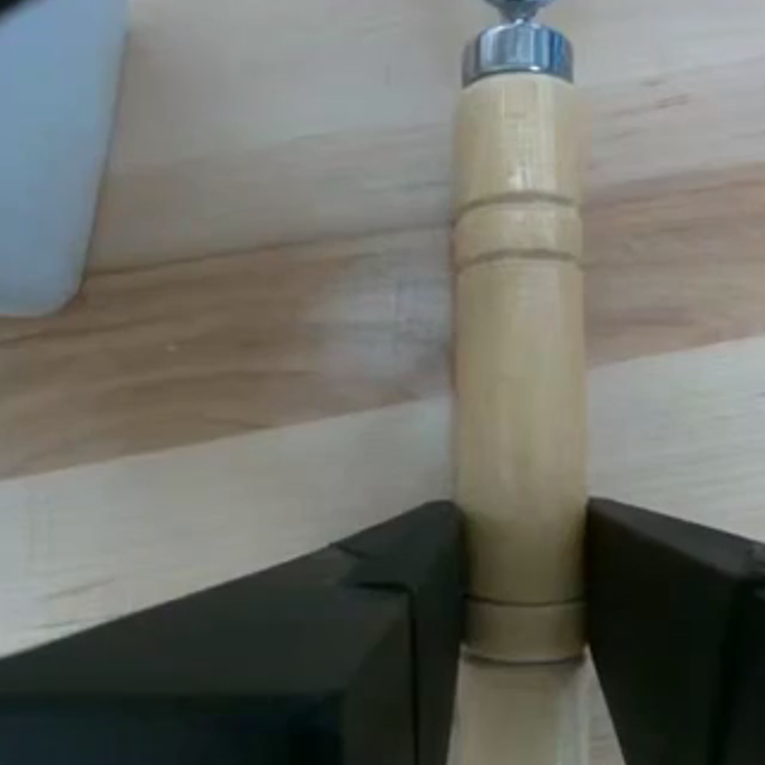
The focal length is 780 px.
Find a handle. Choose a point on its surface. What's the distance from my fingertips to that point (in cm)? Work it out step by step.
Where the fingertips would meet: pixel (516, 542), depth ~ 11.0 cm
Handle: pixel (522, 433), depth ~ 9.2 cm
Ahead = object depth - fingertip depth = 9.2 - 11.0 = -1.8 cm
Right of the fingertips ~ -0.1 cm
Down from the fingertips ~ -1.6 cm
Distance = sqrt(ahead**2 + right**2 + down**2) = sqrt((-1.8)**2 + (-0.1)**2 + (-1.6)**2) = 2.4 cm
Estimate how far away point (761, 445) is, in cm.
10.7
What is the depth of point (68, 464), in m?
0.103
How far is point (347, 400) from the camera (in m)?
0.105
